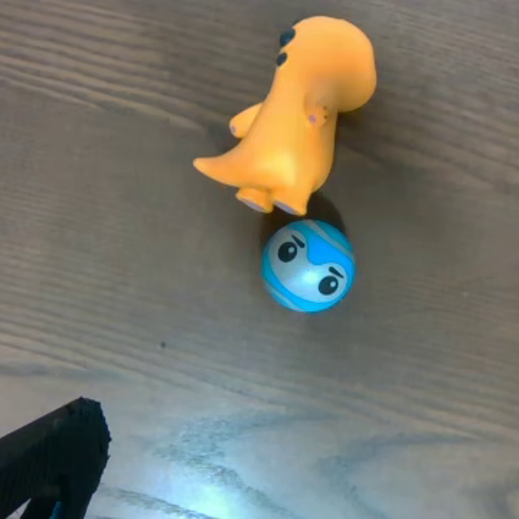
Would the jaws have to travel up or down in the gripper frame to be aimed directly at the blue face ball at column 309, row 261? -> Down.
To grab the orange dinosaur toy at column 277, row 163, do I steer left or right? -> Left.
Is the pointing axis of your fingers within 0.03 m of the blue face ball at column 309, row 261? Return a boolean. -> False
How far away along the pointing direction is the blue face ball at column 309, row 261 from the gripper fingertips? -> Around 17.2 cm.
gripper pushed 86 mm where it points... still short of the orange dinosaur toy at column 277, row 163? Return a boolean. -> True
